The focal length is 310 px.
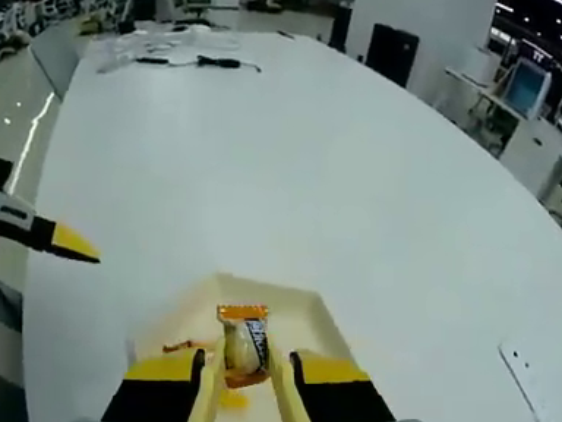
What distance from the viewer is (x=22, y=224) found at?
7.52 inches

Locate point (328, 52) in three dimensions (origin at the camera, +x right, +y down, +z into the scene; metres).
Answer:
(0.243, -0.760, 1.337)

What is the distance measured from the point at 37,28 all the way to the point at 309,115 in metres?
6.632

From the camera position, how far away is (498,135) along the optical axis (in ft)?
8.472

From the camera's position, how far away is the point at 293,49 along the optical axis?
126.1cm

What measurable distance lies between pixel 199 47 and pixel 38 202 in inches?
35.91

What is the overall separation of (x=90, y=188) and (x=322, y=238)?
37.2 centimetres

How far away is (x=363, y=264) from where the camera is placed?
42.0cm

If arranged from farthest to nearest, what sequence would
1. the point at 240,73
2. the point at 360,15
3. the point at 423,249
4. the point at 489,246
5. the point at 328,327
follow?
1. the point at 360,15
2. the point at 240,73
3. the point at 489,246
4. the point at 423,249
5. the point at 328,327

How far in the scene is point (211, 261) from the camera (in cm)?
37.7

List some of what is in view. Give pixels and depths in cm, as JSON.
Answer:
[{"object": "wrapped snack", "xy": [245, 342], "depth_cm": 12.5}]

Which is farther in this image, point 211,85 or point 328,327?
point 211,85

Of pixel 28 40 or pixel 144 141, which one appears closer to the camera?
pixel 144 141

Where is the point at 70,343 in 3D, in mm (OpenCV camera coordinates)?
(-223, 144, 255)

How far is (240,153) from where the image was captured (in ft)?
1.838

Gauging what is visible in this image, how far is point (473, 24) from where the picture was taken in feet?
6.834

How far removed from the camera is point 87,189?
42.3cm

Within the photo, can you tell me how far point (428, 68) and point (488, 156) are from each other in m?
1.852
